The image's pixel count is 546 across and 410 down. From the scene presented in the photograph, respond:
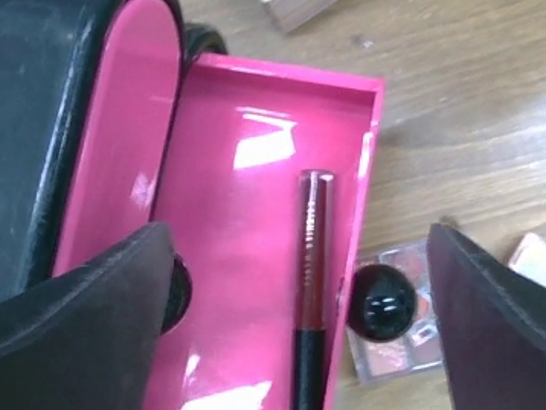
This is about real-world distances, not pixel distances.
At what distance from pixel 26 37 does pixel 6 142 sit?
0.028 metres

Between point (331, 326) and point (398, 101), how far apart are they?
0.452 feet

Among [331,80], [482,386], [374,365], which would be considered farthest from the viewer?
[374,365]

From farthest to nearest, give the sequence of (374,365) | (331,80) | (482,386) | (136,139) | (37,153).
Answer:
1. (374,365)
2. (331,80)
3. (136,139)
4. (37,153)
5. (482,386)

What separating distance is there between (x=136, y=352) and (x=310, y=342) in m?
0.127

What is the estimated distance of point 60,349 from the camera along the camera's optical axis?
93 mm

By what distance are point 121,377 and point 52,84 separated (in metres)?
0.080

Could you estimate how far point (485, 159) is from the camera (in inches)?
12.23

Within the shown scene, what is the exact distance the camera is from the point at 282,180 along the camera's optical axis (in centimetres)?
25.7

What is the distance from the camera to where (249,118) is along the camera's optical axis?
0.259 meters

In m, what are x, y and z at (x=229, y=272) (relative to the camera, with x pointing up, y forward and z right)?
(-0.028, 0.261, -0.018)

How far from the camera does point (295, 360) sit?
0.248 metres

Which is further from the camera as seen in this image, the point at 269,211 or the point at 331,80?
the point at 269,211

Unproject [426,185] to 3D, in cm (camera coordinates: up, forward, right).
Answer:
(1.1, 31.7, 8.3)

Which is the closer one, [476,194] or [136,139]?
[136,139]

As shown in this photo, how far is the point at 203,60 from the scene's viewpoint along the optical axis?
0.768 ft

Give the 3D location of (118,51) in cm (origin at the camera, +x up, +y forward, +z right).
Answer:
(4.3, 16.9, -4.3)

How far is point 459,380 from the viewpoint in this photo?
0.389 feet

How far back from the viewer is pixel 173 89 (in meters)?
0.209

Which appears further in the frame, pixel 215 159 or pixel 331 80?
pixel 215 159

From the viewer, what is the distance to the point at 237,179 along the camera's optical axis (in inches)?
10.23

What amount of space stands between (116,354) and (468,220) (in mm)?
237

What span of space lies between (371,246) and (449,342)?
195 millimetres
